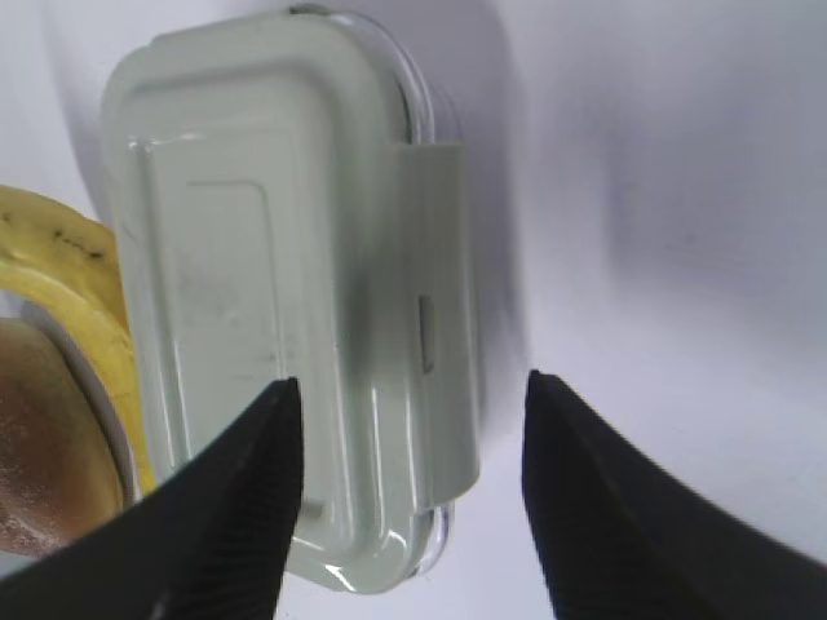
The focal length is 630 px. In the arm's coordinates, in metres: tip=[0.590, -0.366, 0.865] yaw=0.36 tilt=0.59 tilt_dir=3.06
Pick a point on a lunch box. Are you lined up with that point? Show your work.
Lunch box: pixel (278, 297)
Spot straight below the gripper: (540, 331)
Offset right in the picture: about -0.049 m
Offset up in the picture: about 0.015 m
Picture right, in the arm's axes = (cos(yaw), sin(yaw)) = (cos(0.36), sin(0.36)) = (0.936, 0.352)
Picture up, in the arm's axes = (-sin(yaw), cos(yaw)) = (-0.352, 0.936)
Move = offset right * picture right + offset up * picture up = -0.049 * (0.936, 0.352) + 0.015 * (-0.352, 0.936) = (-0.051, -0.003) m
New position = tip + move = (0.590, -0.366) + (-0.051, -0.003) = (0.539, -0.369) m
Length of the move = sqrt((-0.051)^2 + (-0.003)^2) = 0.051 m
Lined up (within 0.02 m)? 0.051 >= 0.02, so no
